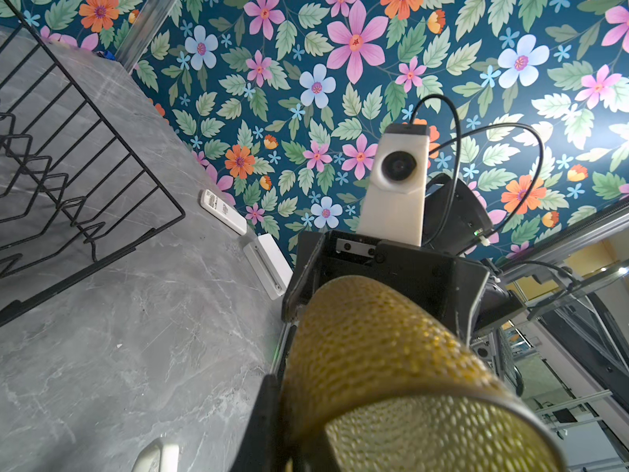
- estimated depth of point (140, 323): 0.331m
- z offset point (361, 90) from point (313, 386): 0.568m
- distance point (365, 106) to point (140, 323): 0.621m
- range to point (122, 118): 0.510m
